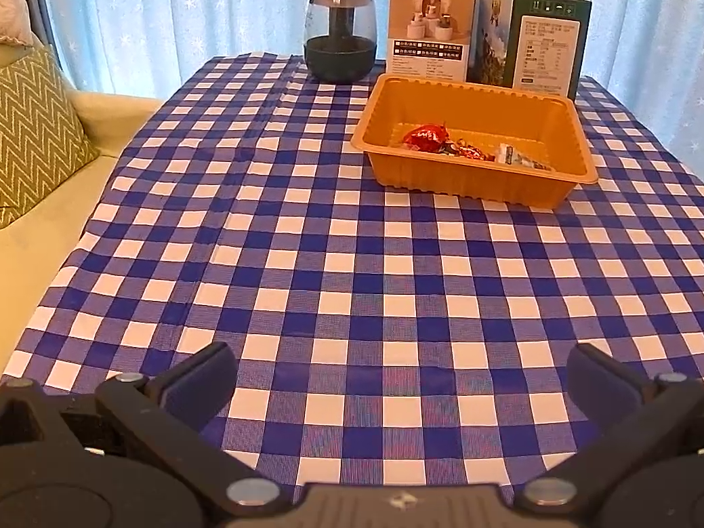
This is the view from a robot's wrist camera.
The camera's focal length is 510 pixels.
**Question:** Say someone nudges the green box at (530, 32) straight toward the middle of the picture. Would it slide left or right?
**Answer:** left

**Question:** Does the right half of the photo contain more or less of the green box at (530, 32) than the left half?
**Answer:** more

